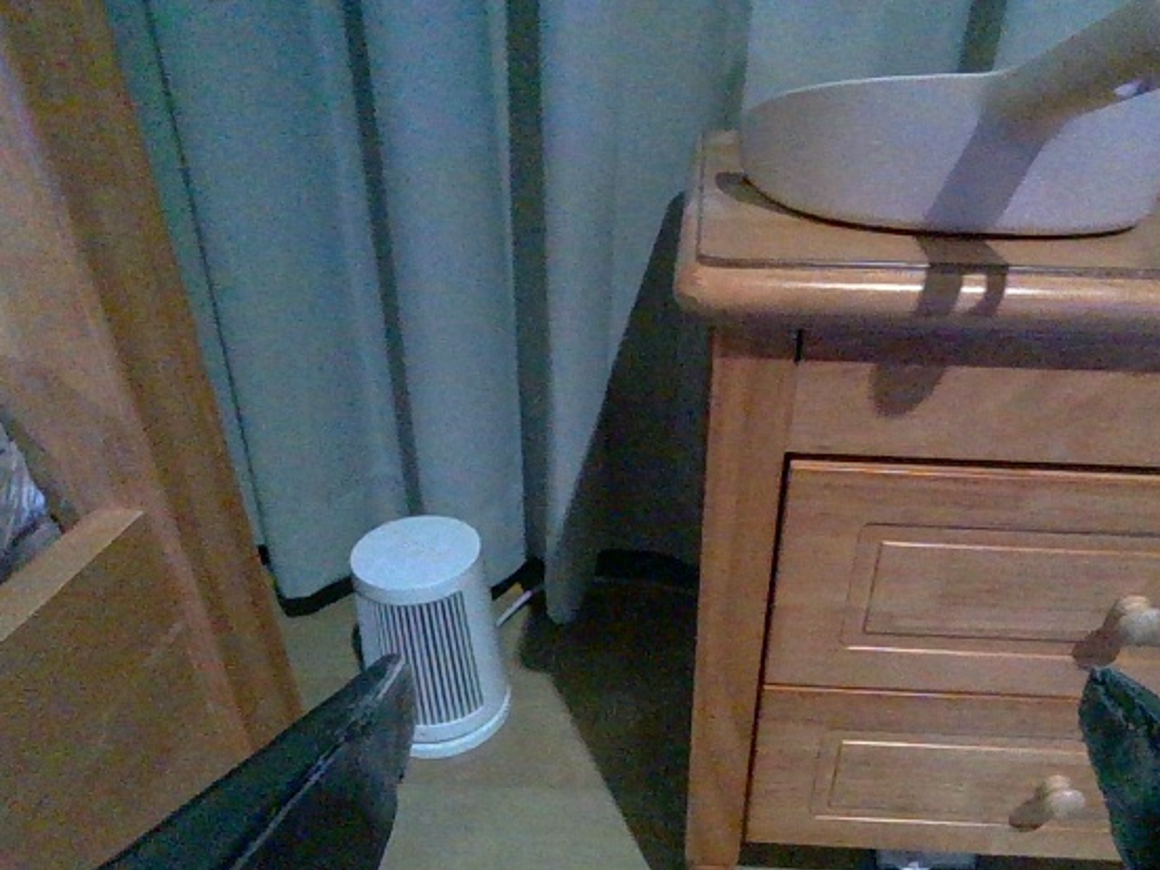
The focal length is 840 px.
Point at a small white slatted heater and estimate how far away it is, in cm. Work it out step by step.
Location: (429, 629)
Opposite edges: (404, 517), (452, 754)
Size in the image = sqrt((452 - 404)^2 + (754 - 517)^2) = 242 px
Physical size ≈ 22.4 cm
Depth = focal length * physical size / size in the image = 840 * 22.4 / 242 = 77.8 cm
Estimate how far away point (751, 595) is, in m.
0.446
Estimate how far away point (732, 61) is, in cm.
67.9
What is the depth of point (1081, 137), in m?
0.362
